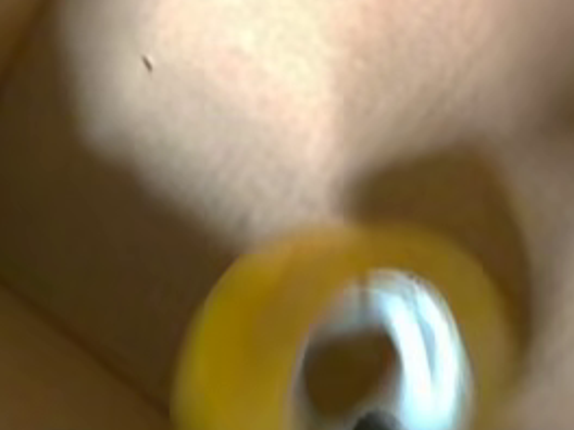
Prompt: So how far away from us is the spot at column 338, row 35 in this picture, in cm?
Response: Estimated at 14.6 centimeters.

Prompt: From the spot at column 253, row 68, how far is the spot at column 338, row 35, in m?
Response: I'd say 0.019 meters.

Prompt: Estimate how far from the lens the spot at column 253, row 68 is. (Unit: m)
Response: Its depth is about 0.150 meters.

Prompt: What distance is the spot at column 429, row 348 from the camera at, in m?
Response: It's 0.144 meters away.

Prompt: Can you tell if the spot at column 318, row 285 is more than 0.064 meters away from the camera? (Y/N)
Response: Y

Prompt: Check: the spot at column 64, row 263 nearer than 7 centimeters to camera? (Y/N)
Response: N

